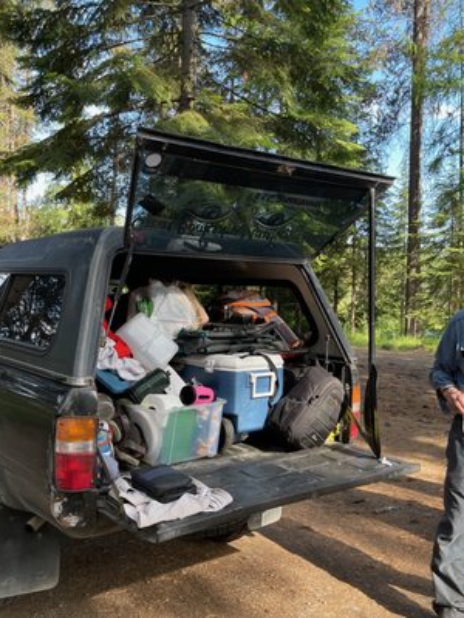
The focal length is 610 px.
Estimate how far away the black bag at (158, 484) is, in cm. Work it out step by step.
Endpoints: (131, 484), (194, 484)
Physical size ≈ 27.7 cm
Size in the image = 194 − 131 = 63 px
Distance from the camera = focal length × physical size / size in the image = 610 × 27.7 / 63 = 268.2 cm
